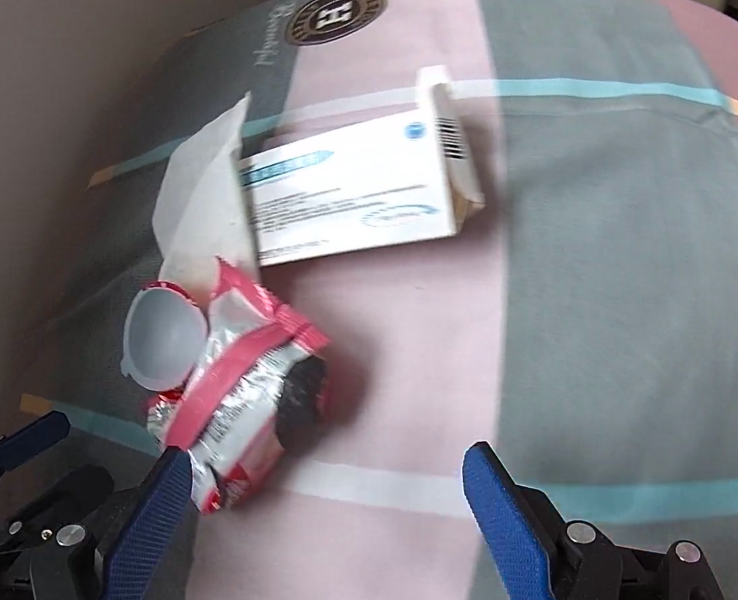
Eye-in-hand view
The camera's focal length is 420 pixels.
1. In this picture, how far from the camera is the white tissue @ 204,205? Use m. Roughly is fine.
0.20
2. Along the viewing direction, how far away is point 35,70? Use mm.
268
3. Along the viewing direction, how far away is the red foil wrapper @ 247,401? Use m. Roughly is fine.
0.14
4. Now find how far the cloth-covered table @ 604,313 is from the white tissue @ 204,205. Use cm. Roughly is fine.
20
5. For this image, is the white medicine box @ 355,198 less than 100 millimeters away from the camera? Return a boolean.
false
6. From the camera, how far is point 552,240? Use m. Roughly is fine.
0.17
